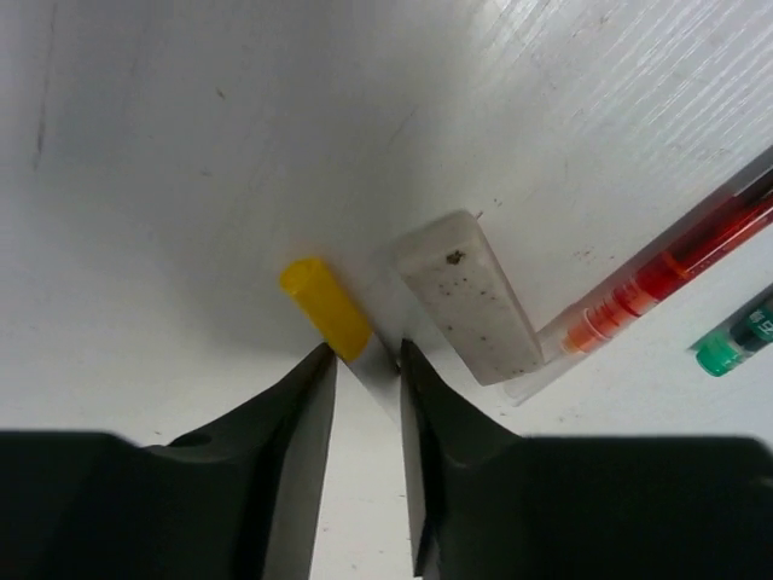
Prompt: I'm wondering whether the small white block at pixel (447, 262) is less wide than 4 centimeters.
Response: yep

